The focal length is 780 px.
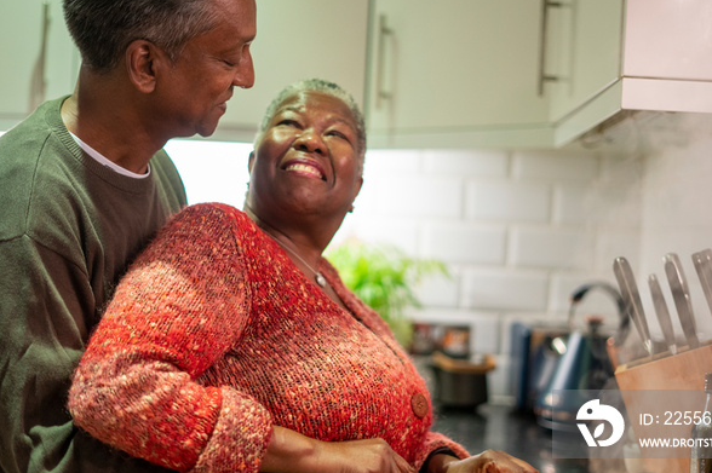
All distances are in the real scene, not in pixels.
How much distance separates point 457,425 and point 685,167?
90 cm

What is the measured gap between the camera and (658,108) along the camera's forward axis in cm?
119

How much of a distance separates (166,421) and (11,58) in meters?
1.37

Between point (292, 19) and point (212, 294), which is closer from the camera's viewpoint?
point (212, 294)

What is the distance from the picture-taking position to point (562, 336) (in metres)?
2.24

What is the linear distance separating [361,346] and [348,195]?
29 centimetres

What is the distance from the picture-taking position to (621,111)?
1.27 metres

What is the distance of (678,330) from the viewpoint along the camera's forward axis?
181 cm

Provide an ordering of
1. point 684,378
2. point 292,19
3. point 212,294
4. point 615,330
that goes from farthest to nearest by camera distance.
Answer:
point 615,330 > point 292,19 > point 684,378 > point 212,294

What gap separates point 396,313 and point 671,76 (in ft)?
4.52

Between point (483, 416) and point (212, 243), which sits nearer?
point (212, 243)

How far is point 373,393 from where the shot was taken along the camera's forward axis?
102cm

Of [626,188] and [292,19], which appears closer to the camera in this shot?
[292,19]

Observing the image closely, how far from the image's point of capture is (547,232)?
2.50 m

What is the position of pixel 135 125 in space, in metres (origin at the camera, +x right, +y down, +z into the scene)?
(-0.29, -0.14, 1.01)

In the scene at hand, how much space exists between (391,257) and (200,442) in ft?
5.58

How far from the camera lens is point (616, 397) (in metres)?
1.29

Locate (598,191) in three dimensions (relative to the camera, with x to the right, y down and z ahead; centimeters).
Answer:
(77, -14, 248)

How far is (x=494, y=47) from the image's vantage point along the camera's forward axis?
6.26 feet

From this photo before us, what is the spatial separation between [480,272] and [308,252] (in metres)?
1.36

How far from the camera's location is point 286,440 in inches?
34.6

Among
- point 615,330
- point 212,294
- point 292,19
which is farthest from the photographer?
point 615,330

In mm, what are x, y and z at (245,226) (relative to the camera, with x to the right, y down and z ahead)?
(-145, -13, 1022)
